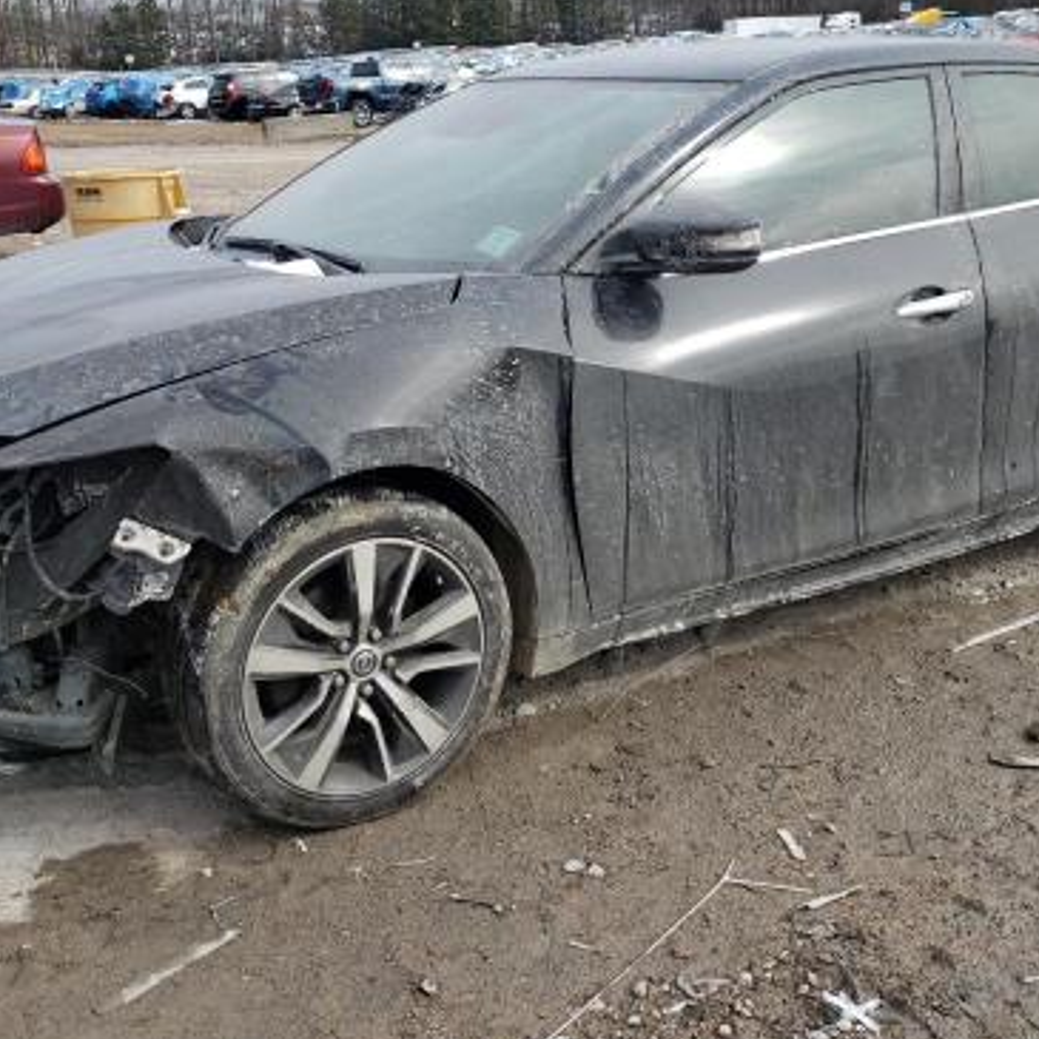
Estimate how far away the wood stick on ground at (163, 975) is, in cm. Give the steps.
Edge pixels: (104, 1010), (237, 929)
True size ≈ 29.2 cm
Size in the image = √((237 - 104)² + (1010 - 929)²) = 156 px
Focal length ≈ 1470 px
Depth = focal length × true size / size in the image = 1470 × 29.2 / 156 = 275.2 cm
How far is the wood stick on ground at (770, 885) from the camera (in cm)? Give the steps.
Edge pixels: (728, 882), (811, 890)
True size ≈ 16.7 cm
Size in the image = √((811 - 728)² + (890 - 882)²) = 83 px
Depth = focal length × true size / size in the image = 1470 × 16.7 / 83 = 295.8 cm
